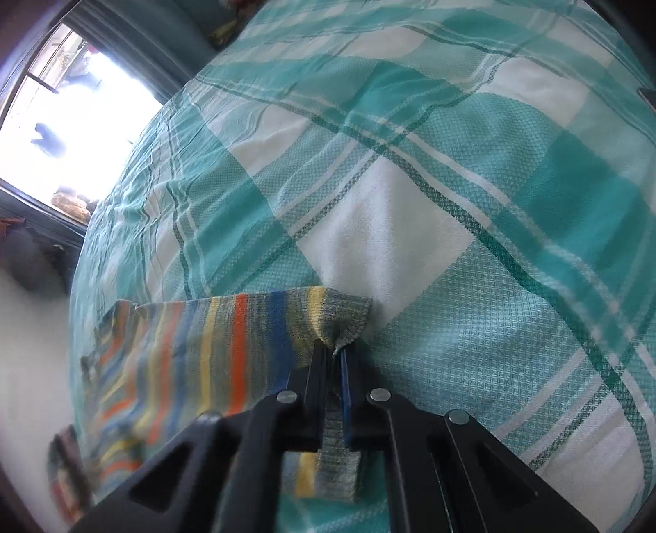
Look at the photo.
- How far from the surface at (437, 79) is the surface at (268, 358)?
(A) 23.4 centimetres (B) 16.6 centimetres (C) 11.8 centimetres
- (A)
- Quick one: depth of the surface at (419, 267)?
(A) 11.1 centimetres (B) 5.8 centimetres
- (A)
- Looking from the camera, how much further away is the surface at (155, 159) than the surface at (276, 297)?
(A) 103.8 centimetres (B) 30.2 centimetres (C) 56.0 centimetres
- (B)
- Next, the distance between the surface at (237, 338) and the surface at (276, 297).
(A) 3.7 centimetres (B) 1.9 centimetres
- (A)
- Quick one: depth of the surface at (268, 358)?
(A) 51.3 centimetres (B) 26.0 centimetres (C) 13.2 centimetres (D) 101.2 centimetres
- (C)
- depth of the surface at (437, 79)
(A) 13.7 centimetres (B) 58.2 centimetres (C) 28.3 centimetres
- (A)
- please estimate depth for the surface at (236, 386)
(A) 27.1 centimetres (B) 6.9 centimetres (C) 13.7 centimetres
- (C)
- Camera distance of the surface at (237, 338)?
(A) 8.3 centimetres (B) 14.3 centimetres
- (B)
